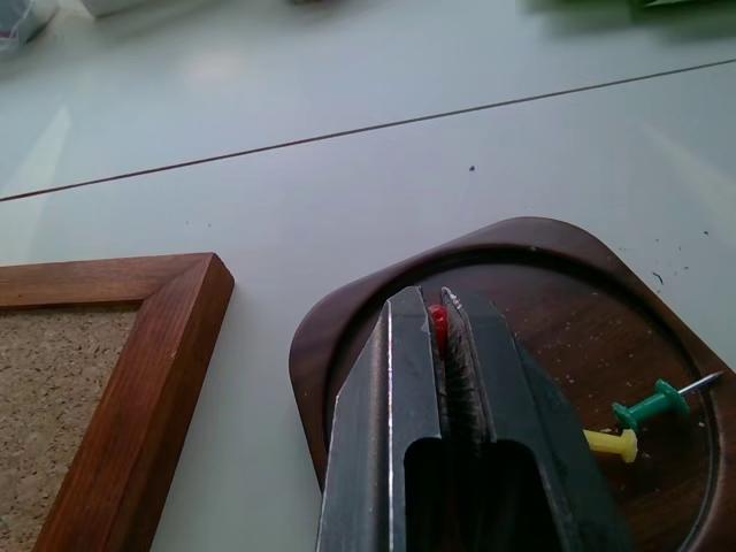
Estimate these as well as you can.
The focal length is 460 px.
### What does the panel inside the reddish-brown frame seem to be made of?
Cork

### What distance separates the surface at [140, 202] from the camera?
190 mm

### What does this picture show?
It shows a gripper holding a small red object above a dark brown tray with pushpins on it, next to a framed cork board on a white surface.

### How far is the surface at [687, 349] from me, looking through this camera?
111 mm

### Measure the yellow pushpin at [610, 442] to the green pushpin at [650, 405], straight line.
15 mm

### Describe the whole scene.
A dark metal gripper reaches over a dark brown tray with rounded corners, with something small and red between its jaws. A green pushpin and a yellow one lie on the tray. To the left is part of a wood-framed cork board, and everything sits on a white surface with a thin dark line across it.

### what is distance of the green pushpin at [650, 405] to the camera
104 mm

